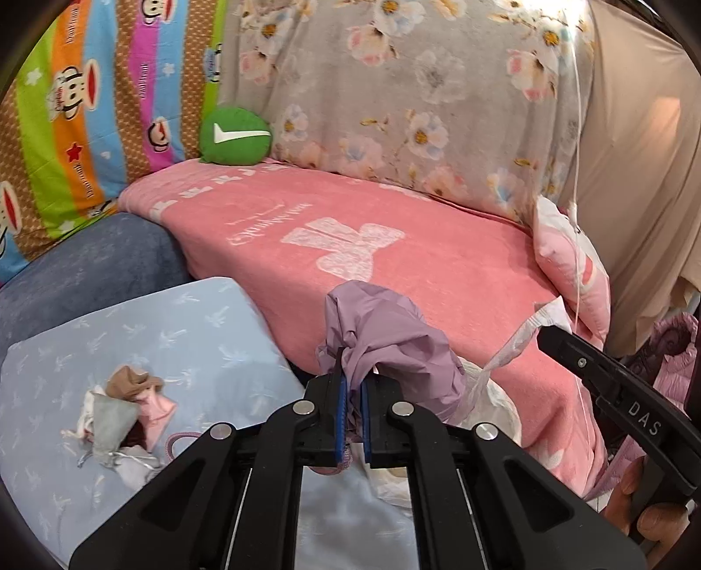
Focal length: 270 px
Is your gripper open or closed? Closed
From this vantage point, how far off is the floral cloth at [416, 88]? (in centimeters) Leave out the unit. 73.1
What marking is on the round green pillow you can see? A white check mark
Give me the direct distance from the crumpled purple plastic bag at [386, 342] to the floral cloth at [416, 88]. (in centimeters) Leave out the unit. 96.1
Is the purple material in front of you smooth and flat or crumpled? Crumpled
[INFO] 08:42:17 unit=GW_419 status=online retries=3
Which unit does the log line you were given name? The log line names unit GW_419.
Estimate the camera's range to the green round pillow at [236, 136]. (in centimeters) Leave out the unit. 98.6
what depth is the crumpled purple plastic bag at [386, 342] at
(in centimeters) Leave out the unit. 11.1
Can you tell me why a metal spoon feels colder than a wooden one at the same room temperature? Metal conducts heat away from the hand faster than wood does.
